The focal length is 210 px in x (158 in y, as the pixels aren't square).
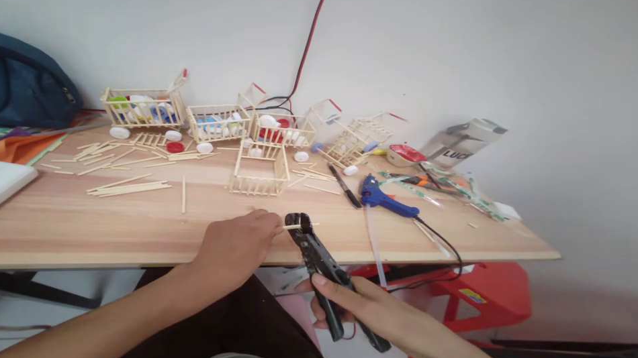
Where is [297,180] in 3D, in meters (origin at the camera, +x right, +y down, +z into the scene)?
(-0.045, 0.005, 0.426)

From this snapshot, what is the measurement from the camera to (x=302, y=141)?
1.519ft

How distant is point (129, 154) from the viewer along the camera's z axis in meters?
0.31

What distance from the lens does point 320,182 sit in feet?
1.47

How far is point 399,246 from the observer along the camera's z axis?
38.6cm

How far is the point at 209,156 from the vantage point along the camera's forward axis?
1.278 ft

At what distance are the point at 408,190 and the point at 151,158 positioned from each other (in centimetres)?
54.4

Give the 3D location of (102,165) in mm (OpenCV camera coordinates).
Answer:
(-354, -30, 276)

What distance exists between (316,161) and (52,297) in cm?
78.0

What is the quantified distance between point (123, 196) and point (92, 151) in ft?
0.49

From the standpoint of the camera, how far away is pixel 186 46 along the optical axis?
1.07 m

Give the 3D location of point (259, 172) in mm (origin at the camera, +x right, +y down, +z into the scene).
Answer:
(-121, -18, 415)

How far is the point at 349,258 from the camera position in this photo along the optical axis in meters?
0.34

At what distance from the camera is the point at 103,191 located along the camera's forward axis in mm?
243

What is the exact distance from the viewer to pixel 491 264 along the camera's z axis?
2.803 feet

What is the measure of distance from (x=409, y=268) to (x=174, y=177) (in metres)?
0.58

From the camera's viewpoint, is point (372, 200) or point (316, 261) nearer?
point (316, 261)

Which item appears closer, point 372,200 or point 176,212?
point 176,212

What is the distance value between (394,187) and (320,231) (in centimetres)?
25.0

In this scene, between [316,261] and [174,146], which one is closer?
[316,261]

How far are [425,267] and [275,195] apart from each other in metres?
0.42
